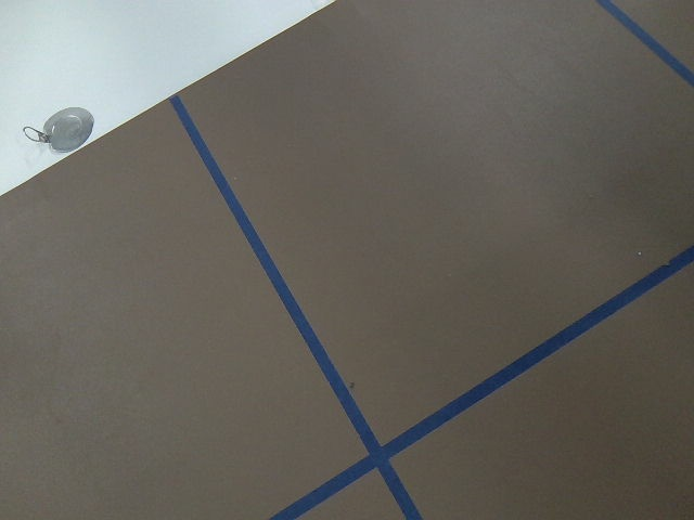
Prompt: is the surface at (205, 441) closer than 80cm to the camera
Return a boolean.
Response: True

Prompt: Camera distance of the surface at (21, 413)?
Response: Somewhere near 42.7cm.

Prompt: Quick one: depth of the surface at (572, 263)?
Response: 40.3cm from the camera.

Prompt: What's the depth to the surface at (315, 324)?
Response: I'd estimate 41.7cm.

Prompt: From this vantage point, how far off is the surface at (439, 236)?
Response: It's 42.6cm away.

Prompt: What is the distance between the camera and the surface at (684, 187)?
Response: The depth is 41.0cm.

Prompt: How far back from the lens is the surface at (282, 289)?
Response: Roughly 43.0cm from the viewpoint.

